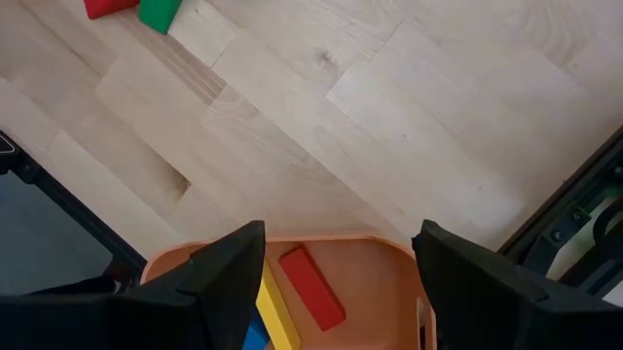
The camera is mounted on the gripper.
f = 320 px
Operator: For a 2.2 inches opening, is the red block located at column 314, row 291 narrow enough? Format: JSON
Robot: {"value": true}
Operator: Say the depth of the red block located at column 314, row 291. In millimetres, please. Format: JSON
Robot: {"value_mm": 279}
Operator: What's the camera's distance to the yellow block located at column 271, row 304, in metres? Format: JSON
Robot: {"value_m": 0.270}
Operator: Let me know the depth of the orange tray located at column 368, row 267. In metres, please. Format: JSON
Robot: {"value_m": 0.286}
